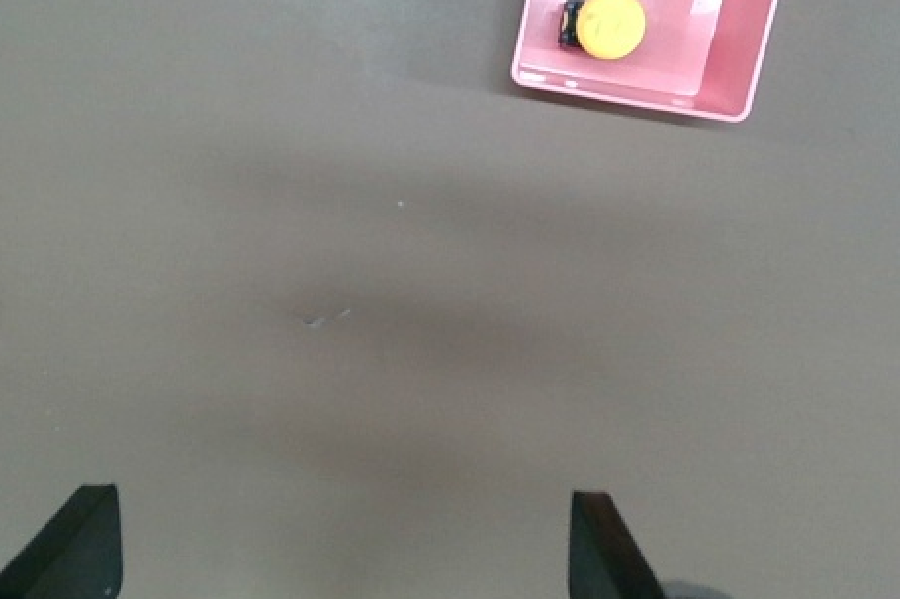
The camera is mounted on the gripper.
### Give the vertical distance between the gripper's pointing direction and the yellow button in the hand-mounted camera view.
14.9 cm up

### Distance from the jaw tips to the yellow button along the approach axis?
around 28.5 cm

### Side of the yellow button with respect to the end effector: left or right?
right

